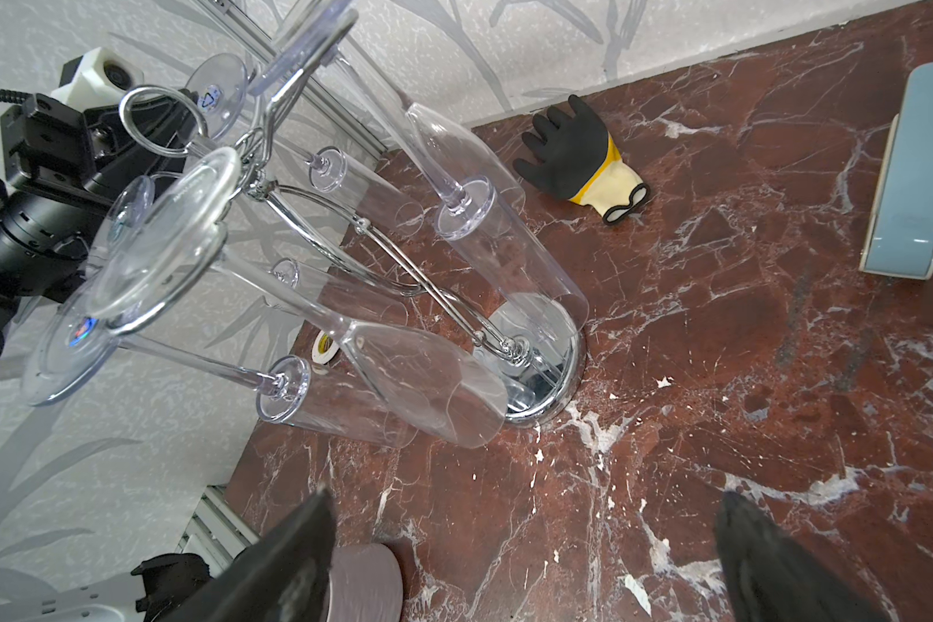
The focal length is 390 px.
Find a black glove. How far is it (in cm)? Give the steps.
Position in the image: (582, 172)
Edges: (552, 194), (609, 137)
Size in pixels = √((609 - 552)² + (194 - 137)²) = 81 px
Actual size ≈ 9.9 cm
Distance = focal length · actual size / size in pixels = 390 · 9.9 / 81 = 47.7 cm
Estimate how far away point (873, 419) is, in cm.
27.7
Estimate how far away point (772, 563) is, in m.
0.071
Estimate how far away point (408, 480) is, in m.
0.475
